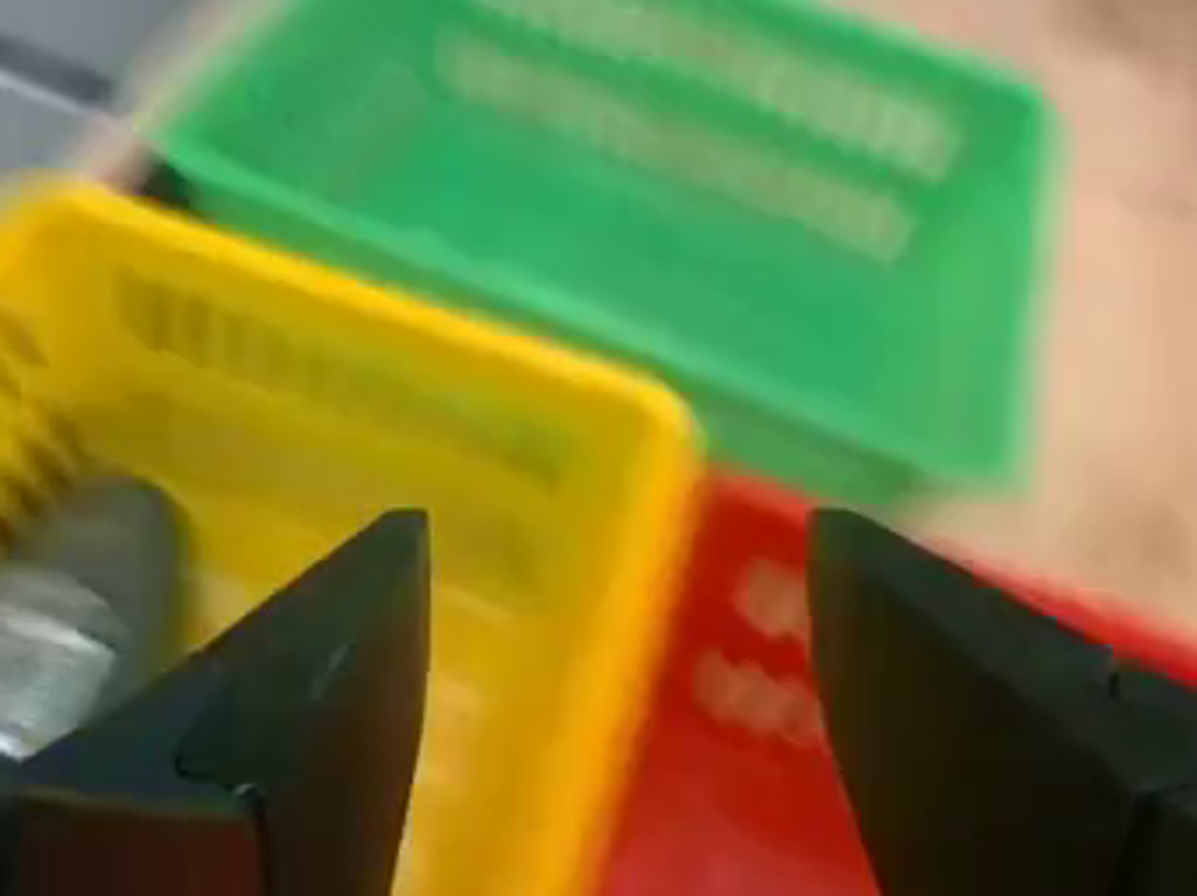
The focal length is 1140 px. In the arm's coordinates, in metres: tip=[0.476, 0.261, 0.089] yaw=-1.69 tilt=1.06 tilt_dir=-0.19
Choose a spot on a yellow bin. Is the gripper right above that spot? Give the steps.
Yellow bin: at (106, 477)
Going straight down, the gripper lands at: (581, 714)
Offset right in the image ~ -0.075 m
Offset up in the image ~ 0.054 m
Image right, in the arm's axes = (cos(yaw), sin(yaw)) = (cos(-1.69), sin(-1.69)) = (-0.119, -0.993)
Image up, in the arm's axes = (-sin(yaw), cos(yaw)) = (0.993, -0.119)
Move = offset right * image right + offset up * image up = -0.075 * (-0.119, -0.993) + 0.054 * (0.993, -0.119) = (0.063, 0.068) m
Goal = tip + move = (0.476, 0.261) + (0.063, 0.068) = (0.539, 0.329) m
Distance to move = sqrt(0.063**2 + 0.068**2) = 0.093 m
Lined up (within 0.02 m)? 0.093 >= 0.02, so no
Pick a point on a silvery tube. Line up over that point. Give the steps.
Silvery tube: at (36, 638)
Going straight down, the gripper lands at: (581, 714)
Offset right in the image ~ -0.074 m
Offset up in the image ~ 0.017 m
Image right, in the arm's axes = (cos(yaw), sin(yaw)) = (cos(-1.69), sin(-1.69)) = (-0.119, -0.993)
Image up, in the arm's axes = (-sin(yaw), cos(yaw)) = (0.993, -0.119)
Move = offset right * image right + offset up * image up = -0.074 * (-0.119, -0.993) + 0.017 * (0.993, -0.119) = (0.026, 0.071) m
Goal = tip + move = (0.476, 0.261) + (0.026, 0.071) = (0.502, 0.332) m
Distance to move = sqrt(0.026**2 + 0.071**2) = 0.076 m
Already lined up (within 0.02 m)? 0.076 >= 0.02, so no
